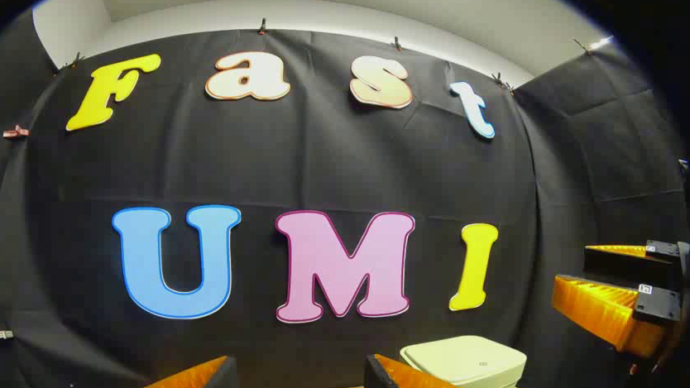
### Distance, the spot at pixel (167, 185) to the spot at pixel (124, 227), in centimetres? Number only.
16.4

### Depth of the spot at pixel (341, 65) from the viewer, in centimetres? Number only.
75.2

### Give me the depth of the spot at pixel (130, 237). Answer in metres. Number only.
0.473

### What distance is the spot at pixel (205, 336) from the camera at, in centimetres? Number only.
48.5

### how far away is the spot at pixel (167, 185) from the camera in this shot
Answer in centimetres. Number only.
53.3

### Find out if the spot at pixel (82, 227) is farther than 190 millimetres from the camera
yep

